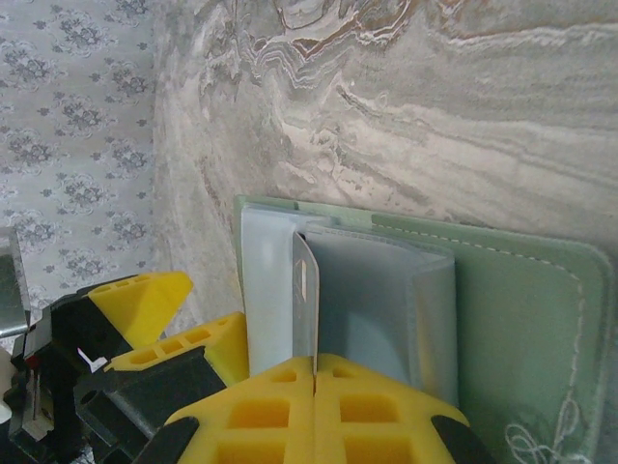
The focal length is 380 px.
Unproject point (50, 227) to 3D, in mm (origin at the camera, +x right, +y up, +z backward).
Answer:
(-387, 7, -557)

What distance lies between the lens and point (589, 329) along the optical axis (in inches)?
2.38

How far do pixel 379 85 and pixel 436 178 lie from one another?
35mm

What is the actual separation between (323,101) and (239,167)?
9.2 cm

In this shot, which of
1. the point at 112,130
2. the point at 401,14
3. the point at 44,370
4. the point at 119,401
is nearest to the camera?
the point at 401,14

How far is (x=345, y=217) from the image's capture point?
4.78 inches

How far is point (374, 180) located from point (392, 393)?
0.194ft

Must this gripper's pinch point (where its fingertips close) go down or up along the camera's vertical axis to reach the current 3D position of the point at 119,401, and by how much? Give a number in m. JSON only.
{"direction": "down", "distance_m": 0.025}

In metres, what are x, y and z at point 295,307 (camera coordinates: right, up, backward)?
(-0.005, -0.026, -0.130)

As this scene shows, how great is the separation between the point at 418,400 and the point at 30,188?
25.12 inches

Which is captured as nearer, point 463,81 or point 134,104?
point 463,81

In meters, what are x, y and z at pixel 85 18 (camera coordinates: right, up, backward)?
(-0.322, 0.305, -0.534)

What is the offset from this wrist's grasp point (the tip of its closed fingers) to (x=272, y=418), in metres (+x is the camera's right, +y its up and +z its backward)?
(-0.008, -0.001, 0.020)

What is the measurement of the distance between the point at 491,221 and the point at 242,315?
0.430 feet

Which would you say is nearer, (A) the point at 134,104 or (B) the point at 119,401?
(B) the point at 119,401

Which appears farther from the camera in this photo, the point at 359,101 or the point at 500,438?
the point at 359,101

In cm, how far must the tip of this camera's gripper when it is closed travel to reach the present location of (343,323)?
2.1

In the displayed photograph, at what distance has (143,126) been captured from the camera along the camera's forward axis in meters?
0.59

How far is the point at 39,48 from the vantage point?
0.52m

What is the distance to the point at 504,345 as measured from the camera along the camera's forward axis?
0.243 feet

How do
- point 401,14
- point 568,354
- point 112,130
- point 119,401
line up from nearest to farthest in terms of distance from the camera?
point 568,354, point 401,14, point 119,401, point 112,130

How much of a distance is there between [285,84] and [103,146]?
0.52 metres

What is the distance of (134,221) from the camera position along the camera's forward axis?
615 mm

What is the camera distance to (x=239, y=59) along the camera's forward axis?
0.689ft

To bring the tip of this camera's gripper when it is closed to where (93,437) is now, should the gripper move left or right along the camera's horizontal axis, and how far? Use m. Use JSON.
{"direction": "left", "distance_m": 0.085}

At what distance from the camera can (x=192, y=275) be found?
33.2cm

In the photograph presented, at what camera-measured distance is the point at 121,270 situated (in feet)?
2.02
